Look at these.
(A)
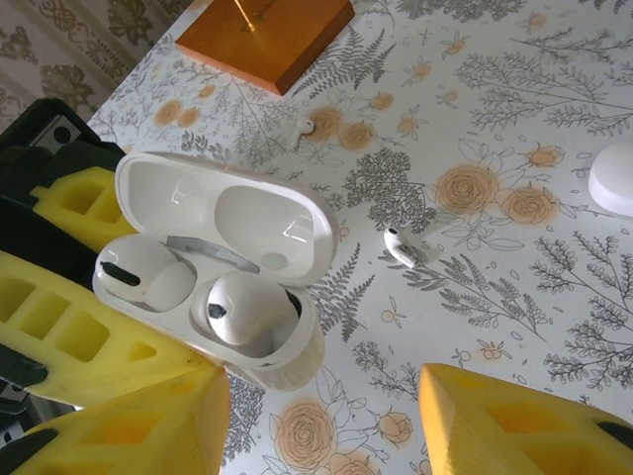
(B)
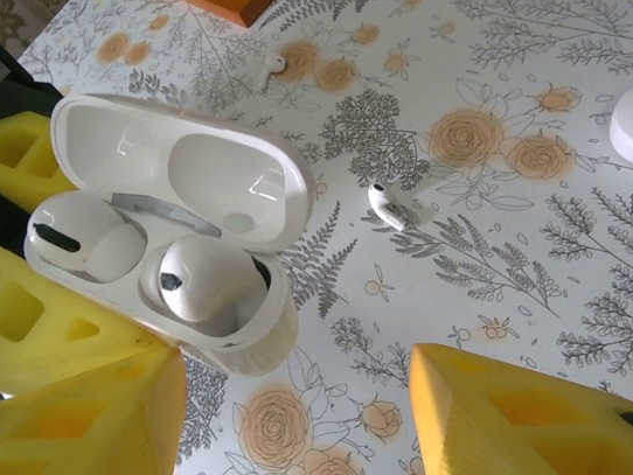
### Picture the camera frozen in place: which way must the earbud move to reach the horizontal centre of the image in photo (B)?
right

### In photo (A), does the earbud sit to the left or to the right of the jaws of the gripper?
left

